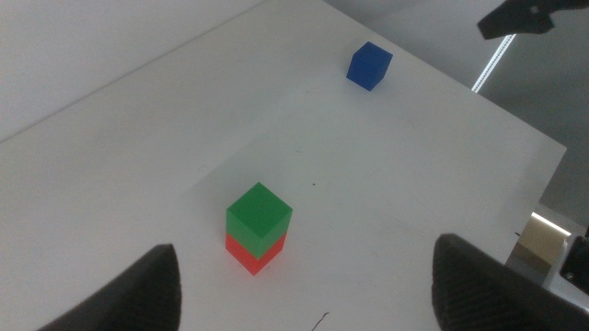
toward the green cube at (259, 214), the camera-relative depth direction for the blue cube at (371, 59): closer
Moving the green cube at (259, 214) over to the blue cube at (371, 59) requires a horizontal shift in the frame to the right.
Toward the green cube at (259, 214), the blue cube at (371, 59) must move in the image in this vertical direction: down.
